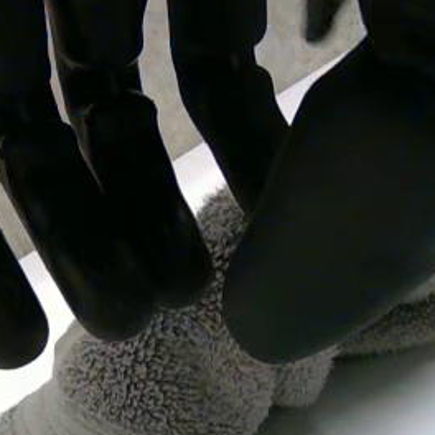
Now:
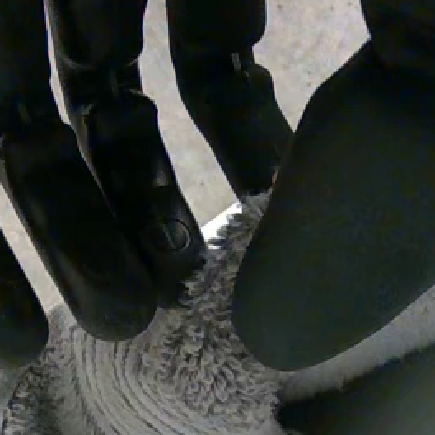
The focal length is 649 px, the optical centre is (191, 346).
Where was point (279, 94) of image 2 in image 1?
hidden
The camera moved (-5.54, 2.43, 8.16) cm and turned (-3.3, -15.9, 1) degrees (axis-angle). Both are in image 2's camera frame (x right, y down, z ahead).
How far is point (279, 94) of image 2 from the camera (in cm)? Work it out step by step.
In image 1: hidden, so can't triangulate
Depth ~ 68.8 cm
